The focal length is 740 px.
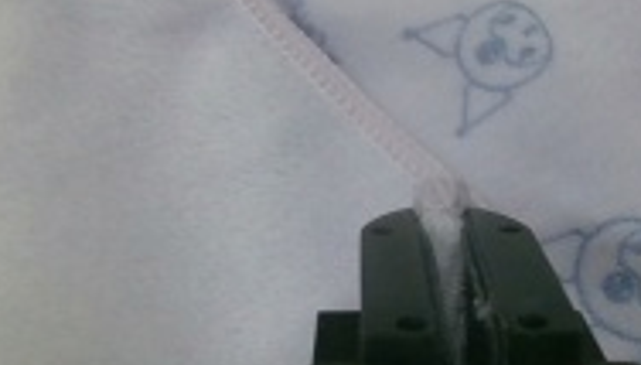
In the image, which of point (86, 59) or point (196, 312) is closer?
point (196, 312)

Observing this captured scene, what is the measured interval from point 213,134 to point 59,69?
1.86 inches

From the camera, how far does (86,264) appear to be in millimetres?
153

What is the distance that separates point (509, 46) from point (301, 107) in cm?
4.3

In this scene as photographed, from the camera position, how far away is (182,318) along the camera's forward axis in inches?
5.39

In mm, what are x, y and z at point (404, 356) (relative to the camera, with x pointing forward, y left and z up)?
(76, -9, -18)

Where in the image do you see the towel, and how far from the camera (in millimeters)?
(250, 8), 174 millimeters

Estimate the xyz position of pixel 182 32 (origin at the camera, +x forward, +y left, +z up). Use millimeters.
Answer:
(177, 32, 35)

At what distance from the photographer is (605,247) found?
0.108 m

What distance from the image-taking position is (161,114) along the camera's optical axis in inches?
6.62

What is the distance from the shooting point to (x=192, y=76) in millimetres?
171

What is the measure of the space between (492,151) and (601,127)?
1.9 centimetres

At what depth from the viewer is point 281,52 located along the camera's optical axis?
16.5cm

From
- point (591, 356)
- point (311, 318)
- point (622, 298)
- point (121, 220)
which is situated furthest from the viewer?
point (121, 220)

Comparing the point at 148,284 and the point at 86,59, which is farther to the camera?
the point at 86,59

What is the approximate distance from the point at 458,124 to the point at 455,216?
0.027 meters

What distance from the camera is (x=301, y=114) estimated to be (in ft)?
0.503

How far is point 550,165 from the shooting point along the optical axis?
0.404 feet
